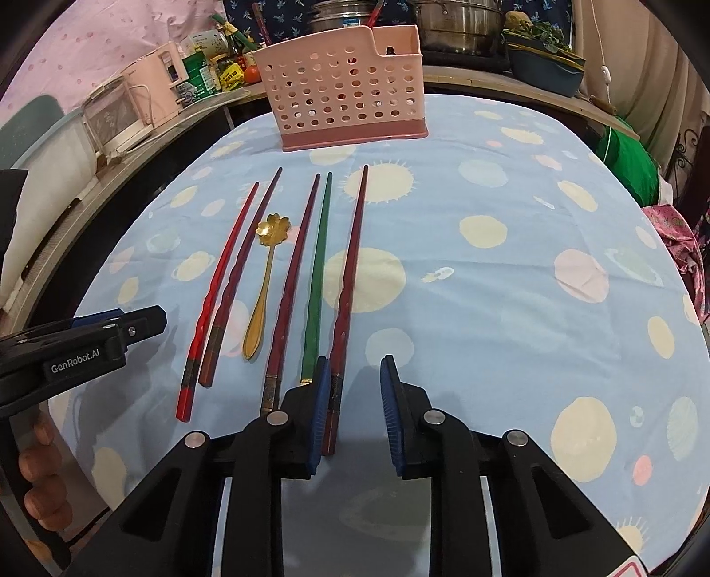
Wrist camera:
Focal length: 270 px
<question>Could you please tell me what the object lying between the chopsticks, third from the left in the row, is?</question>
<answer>It is a gold-coloured spoon with a flower-shaped bowl.</answer>
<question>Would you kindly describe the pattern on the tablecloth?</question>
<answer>Pale spots and sun-like shapes on light blue</answer>
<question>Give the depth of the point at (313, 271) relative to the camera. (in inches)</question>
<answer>7.0</answer>
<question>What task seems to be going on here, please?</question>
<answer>Sorting or tidying utensils</answer>
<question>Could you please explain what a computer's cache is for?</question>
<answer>A cache keeps frequently used data close at hand so that it can be accessed more quickly.</answer>
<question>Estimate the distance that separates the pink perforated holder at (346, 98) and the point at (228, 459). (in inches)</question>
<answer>12.9</answer>
